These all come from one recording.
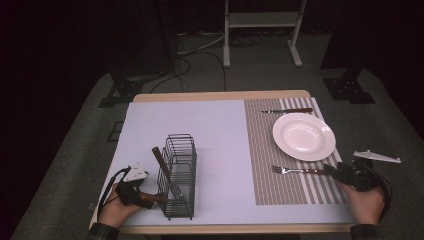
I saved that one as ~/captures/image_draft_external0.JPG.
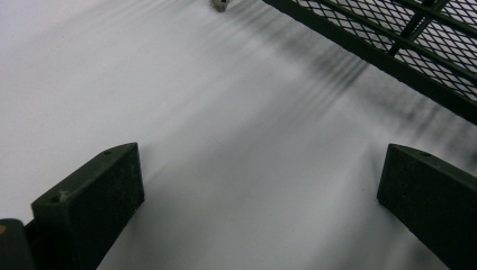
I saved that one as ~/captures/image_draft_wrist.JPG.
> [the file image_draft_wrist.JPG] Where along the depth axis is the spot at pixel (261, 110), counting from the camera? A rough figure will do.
13 cm
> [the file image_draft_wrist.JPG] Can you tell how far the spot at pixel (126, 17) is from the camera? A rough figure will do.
16 cm
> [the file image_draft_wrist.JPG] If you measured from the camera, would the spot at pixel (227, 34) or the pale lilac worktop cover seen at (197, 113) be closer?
the pale lilac worktop cover seen at (197, 113)
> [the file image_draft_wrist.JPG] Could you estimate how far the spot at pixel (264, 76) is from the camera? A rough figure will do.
14 cm
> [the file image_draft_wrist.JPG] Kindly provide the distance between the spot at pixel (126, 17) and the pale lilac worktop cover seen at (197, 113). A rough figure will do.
9 cm
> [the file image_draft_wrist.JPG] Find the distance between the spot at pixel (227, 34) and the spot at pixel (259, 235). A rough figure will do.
12 cm
